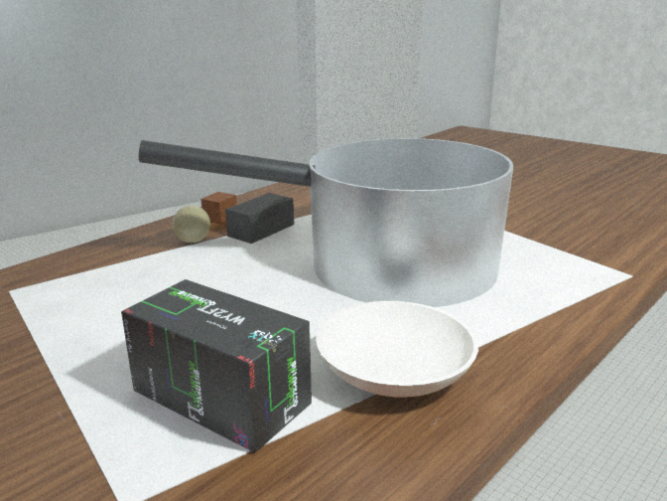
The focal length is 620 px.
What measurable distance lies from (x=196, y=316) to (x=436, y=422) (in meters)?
0.182

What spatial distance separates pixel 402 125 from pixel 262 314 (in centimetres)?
206.6

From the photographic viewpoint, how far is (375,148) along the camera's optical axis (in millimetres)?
717

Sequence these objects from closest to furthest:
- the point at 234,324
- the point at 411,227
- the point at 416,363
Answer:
the point at 234,324 → the point at 416,363 → the point at 411,227

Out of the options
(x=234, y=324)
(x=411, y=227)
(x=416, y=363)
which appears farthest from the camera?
(x=411, y=227)

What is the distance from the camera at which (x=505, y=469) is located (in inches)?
62.76

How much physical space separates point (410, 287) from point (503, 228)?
4.53 inches

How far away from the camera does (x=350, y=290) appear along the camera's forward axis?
0.599 meters

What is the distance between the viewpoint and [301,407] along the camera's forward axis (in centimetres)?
43.8

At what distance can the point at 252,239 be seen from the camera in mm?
730

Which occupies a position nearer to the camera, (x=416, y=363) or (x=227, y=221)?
(x=416, y=363)

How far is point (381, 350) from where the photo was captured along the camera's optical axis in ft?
1.670

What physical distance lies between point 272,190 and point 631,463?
49.67 inches

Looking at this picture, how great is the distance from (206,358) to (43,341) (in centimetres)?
21.8

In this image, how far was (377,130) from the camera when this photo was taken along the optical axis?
2294 mm

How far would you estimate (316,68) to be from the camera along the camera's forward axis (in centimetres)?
197.1

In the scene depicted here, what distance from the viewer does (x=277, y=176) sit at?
2.003 feet

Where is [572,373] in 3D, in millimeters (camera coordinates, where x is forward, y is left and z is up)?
(497, -186, -96)

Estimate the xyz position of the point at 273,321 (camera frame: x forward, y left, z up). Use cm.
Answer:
(42.1, 4.1, -4.8)

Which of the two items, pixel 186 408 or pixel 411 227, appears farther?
pixel 411 227

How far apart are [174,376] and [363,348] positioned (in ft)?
0.525

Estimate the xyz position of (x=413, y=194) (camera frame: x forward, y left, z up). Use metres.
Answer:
(0.537, -0.068, 0.048)
